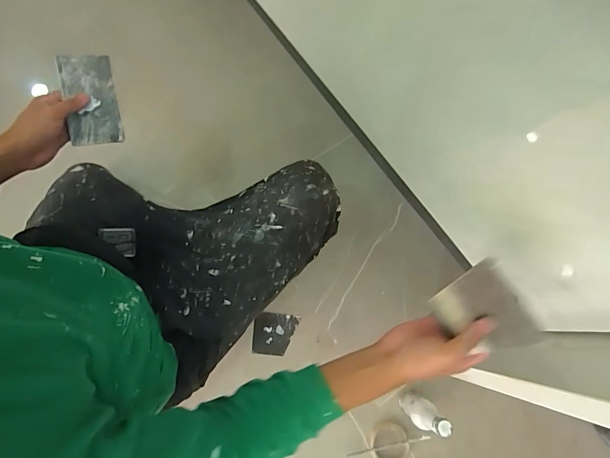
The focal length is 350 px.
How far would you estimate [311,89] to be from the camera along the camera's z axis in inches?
37.41

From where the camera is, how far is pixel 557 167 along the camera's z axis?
38.3 centimetres

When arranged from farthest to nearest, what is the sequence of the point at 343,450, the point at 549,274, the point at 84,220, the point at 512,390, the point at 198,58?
the point at 198,58
the point at 343,450
the point at 84,220
the point at 512,390
the point at 549,274

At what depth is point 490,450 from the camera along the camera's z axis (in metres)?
0.777

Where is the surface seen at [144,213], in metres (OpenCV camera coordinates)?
(-0.304, -0.029, 0.665)

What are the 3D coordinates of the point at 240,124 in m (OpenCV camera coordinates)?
(-0.183, -0.296, 1.000)

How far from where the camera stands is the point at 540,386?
0.463 metres

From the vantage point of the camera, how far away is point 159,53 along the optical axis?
1089 mm

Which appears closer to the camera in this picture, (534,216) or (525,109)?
(525,109)

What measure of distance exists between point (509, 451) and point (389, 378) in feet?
1.874

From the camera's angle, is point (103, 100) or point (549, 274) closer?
point (549, 274)

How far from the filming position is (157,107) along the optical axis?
3.452ft

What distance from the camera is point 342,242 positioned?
93.3cm

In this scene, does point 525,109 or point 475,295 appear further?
point 475,295

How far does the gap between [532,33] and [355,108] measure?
0.368 meters

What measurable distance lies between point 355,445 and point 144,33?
1.295m

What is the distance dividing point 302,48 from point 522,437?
954mm

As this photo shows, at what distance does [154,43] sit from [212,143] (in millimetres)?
407

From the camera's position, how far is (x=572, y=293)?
1.531 ft

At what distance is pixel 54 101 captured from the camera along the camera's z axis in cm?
52.3

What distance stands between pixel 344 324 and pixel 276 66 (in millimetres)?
748

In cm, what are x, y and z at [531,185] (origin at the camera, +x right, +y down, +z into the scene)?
(27.4, -5.2, 42.4)

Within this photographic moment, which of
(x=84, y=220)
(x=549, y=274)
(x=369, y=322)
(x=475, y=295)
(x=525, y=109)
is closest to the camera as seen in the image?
(x=525, y=109)
